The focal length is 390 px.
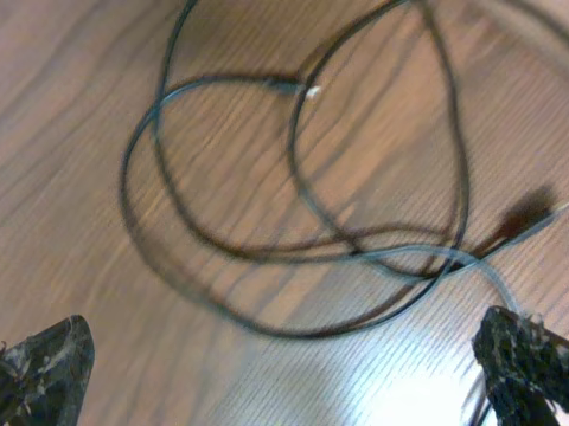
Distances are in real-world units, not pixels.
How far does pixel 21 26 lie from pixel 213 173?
0.570 feet

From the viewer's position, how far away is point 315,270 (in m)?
0.266

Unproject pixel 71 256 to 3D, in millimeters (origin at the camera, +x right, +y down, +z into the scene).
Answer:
(-152, 31, 271)

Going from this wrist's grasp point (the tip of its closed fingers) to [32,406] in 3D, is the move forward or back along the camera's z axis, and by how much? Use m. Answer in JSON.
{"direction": "back", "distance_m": 0.021}

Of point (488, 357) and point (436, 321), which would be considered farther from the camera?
point (436, 321)

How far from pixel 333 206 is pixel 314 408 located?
142 millimetres

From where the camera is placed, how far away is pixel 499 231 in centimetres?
26.2

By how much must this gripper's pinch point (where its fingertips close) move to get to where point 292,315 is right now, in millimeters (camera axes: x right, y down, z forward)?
(8, 37, 173)

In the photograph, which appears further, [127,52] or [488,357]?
[127,52]

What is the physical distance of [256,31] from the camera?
26.2 centimetres

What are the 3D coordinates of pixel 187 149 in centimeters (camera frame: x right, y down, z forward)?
(-6.7, -4.4, 26.6)

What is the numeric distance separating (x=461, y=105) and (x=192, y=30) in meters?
0.191

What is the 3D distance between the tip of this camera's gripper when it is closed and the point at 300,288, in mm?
174

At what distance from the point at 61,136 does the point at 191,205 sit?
106mm

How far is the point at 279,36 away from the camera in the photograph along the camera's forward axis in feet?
0.860

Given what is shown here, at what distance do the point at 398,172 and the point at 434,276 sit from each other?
2.96 inches

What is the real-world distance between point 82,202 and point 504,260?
0.969ft

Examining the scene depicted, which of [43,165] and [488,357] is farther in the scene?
[43,165]

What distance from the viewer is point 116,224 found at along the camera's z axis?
0.269 meters

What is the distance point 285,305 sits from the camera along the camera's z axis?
0.268 metres

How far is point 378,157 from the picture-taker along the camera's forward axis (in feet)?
0.863

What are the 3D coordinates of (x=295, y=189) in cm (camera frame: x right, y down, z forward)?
(0.8, -1.6, 26.5)

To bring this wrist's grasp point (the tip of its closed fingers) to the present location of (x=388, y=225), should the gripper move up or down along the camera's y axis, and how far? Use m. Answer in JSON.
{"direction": "up", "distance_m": 0.026}

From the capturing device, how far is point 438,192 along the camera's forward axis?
0.263 metres

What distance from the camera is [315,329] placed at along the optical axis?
268 mm
